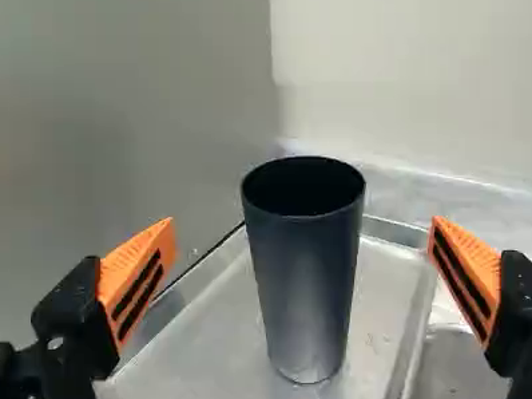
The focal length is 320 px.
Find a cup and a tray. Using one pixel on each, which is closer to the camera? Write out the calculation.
Cup: at (306, 287), depth ≈ 20.4 cm
Tray: at (195, 368), depth ≈ 27.4 cm
Depths: 20.4 < 27.4
Closer to the camera: cup
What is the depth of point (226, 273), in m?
0.376
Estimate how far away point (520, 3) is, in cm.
32.6
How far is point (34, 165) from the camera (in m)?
0.197
